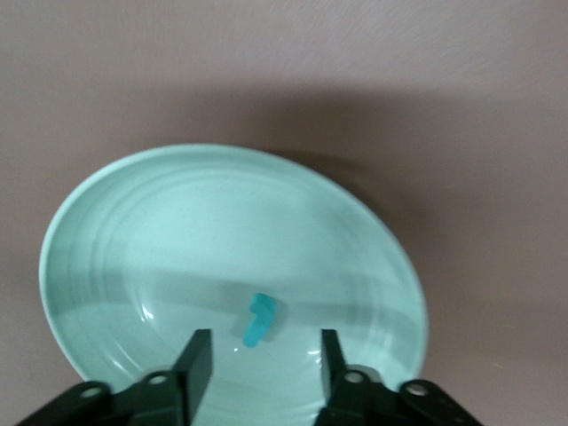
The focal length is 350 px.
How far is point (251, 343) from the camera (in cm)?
19.4
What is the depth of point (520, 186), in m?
0.154
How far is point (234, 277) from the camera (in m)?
0.188
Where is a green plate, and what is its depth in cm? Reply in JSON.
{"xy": [133, 231], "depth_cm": 18.2}
